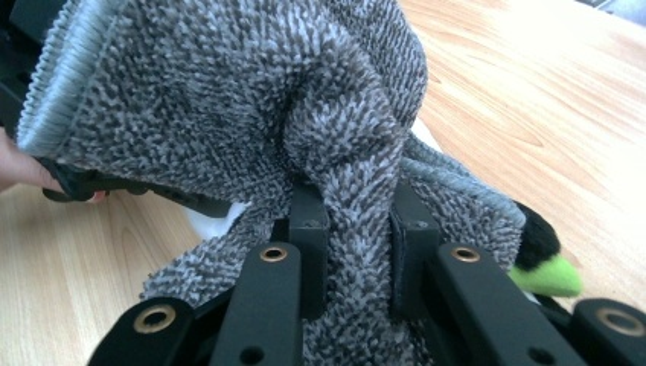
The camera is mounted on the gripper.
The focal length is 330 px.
Measured from the camera, the closer of the spot at x=569, y=232 and the spot at x=503, y=282 is the spot at x=503, y=282.
The distance of the spot at x=503, y=282 from the spot at x=343, y=313 is about 3.5 cm.
Along the camera's viewing axis, the grey looped-pile cloth located at x=230, y=99 is 8.0 cm out.
Between the spot at x=294, y=240 and the spot at x=502, y=144, the nearer to the camera turns out to be the spot at x=294, y=240.
